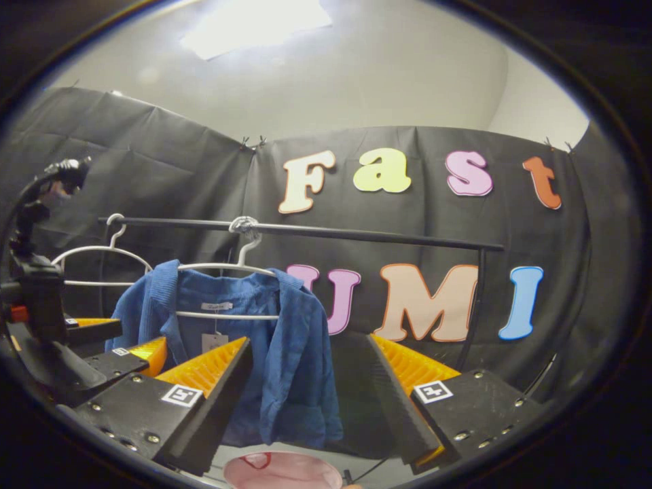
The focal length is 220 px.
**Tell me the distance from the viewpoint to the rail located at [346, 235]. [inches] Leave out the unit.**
14.4

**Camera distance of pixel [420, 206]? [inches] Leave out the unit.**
29.5

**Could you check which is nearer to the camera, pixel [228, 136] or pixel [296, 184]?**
pixel [296, 184]

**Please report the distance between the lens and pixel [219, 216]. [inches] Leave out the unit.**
39.2

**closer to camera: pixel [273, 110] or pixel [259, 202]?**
pixel [259, 202]

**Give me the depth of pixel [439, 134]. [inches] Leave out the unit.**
32.3

